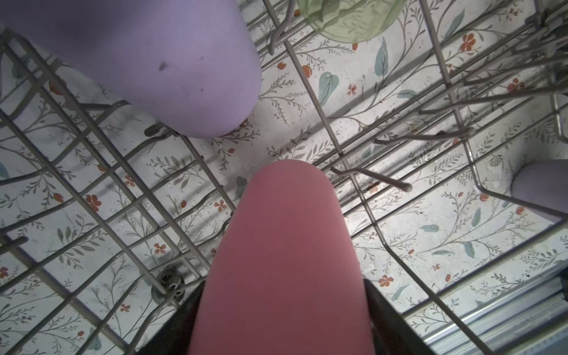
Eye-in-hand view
How far off is the point at (161, 183) from whoever took this picture?

The depth at the point at (161, 183) is 200 mm.

Where along the depth axis is the point at (184, 184), counting from the camera?

The point at (184, 184) appears at a camera distance of 203 mm.

Are the camera and the point at (405, 163) less than 500 mm apart? (yes/no)

yes

Camera distance of the point at (470, 281)?

The point at (470, 281) has a depth from the camera of 263 mm.

How far off is the point at (311, 45) from whoever took this picture?

The point at (311, 45) sits 184 mm from the camera.

